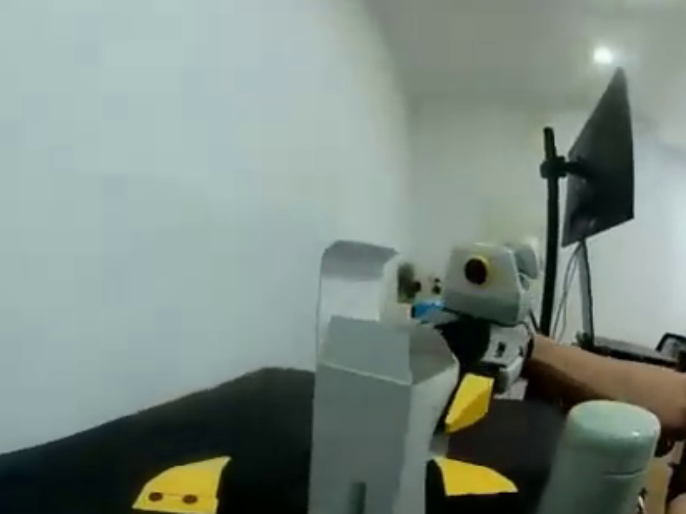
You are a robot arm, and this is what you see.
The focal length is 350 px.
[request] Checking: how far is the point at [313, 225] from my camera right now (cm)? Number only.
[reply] 105.1
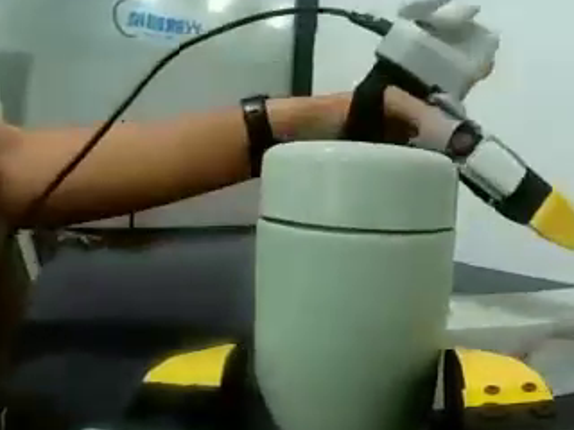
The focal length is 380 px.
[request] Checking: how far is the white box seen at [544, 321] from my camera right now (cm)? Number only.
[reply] 20.2
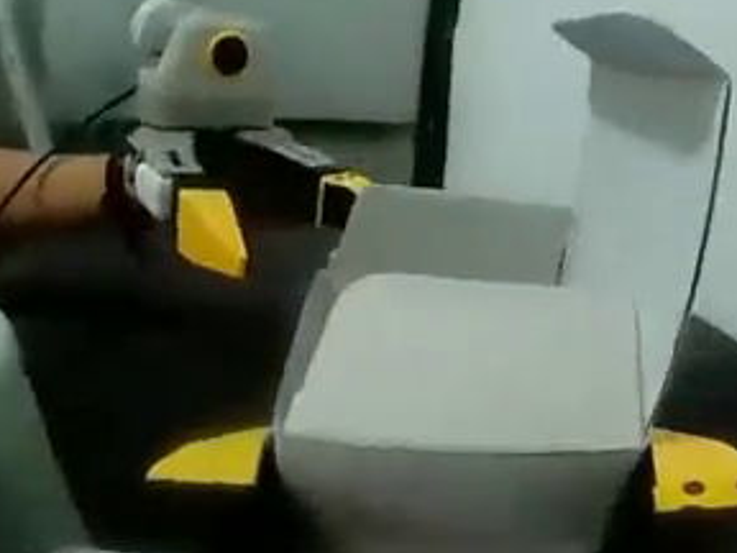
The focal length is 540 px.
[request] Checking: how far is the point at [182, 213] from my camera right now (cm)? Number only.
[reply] 21.2
